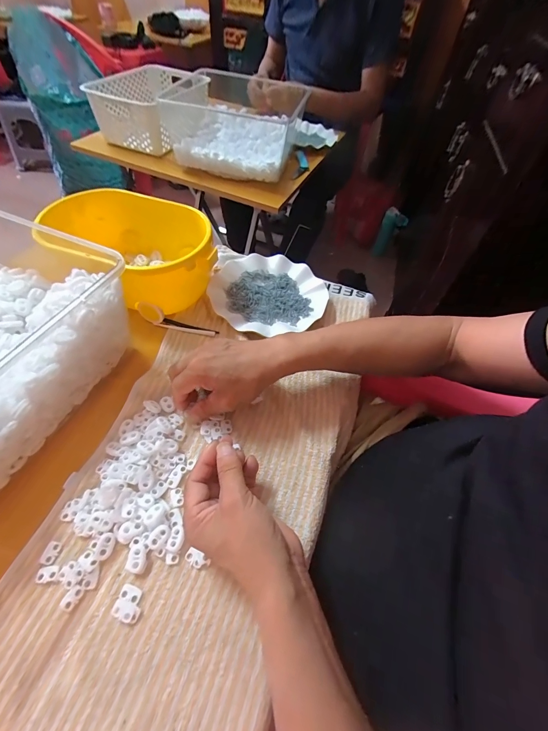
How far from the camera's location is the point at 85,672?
24.6 centimetres

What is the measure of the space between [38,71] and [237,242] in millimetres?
874

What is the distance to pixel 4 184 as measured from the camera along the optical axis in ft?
5.401

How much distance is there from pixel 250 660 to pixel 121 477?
0.663 ft

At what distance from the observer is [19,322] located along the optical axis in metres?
0.362

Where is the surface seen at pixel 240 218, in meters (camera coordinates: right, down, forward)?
(-0.145, -0.642, 1.342)

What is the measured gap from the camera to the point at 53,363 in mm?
301

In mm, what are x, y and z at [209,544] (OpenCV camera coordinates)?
(-53, 146, 251)

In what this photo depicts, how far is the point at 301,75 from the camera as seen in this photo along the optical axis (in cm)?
116.0

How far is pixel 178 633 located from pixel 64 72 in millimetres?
1667

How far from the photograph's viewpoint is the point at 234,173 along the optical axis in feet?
2.438

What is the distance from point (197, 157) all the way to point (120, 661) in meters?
0.879

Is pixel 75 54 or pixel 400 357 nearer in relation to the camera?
pixel 400 357

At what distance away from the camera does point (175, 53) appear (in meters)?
1.836

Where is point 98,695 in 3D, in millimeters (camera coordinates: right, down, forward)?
(-137, 257, 239)

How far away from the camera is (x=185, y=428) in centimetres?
36.7

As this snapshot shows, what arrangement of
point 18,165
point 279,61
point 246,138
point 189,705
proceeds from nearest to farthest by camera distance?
1. point 189,705
2. point 246,138
3. point 279,61
4. point 18,165

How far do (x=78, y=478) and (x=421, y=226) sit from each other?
1.742 m

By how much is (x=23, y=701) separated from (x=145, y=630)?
91mm

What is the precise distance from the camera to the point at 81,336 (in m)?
0.317

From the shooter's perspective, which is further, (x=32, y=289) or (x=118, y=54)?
(x=118, y=54)

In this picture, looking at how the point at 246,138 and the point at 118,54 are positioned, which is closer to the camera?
the point at 246,138

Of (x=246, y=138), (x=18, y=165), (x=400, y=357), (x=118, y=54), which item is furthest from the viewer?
(x=18, y=165)
